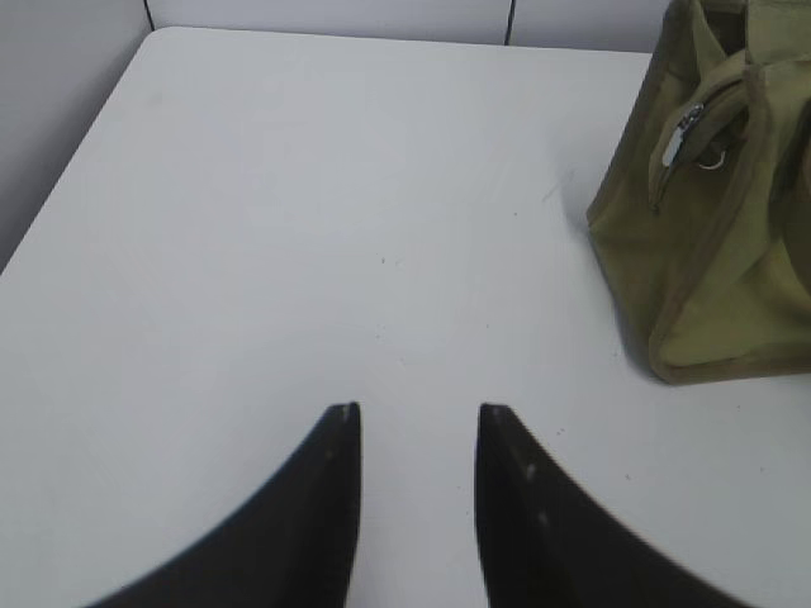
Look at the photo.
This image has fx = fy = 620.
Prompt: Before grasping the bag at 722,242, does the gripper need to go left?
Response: no

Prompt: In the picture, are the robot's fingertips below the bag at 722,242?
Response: yes

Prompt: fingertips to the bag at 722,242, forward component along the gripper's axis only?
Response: 9.1 in

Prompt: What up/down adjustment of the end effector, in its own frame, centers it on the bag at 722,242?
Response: down: 1.2 in

